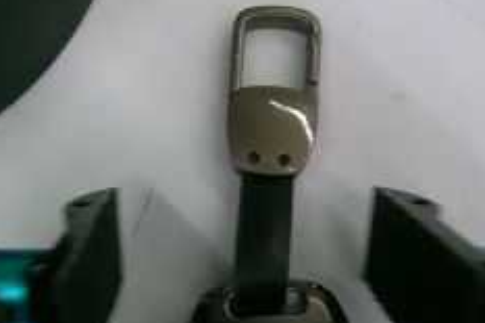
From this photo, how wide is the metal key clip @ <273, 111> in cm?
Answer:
~1.9 centimetres.
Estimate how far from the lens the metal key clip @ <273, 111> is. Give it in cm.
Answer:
~10.2 centimetres.
